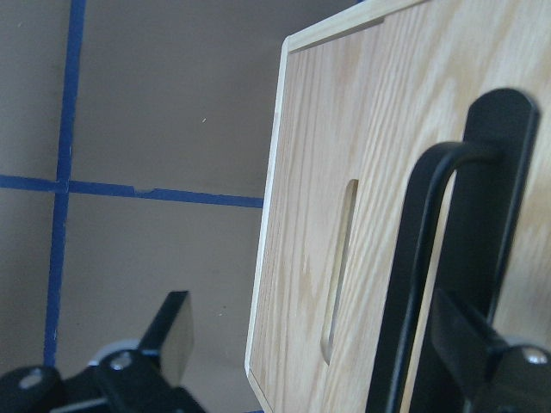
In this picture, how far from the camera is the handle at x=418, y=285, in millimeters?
141 millimeters
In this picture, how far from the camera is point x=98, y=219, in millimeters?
333 millimeters
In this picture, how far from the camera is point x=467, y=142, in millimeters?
144 millimeters
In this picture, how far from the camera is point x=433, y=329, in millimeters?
143 millimeters
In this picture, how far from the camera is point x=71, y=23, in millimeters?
297 millimeters
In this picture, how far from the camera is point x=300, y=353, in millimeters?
296 millimeters
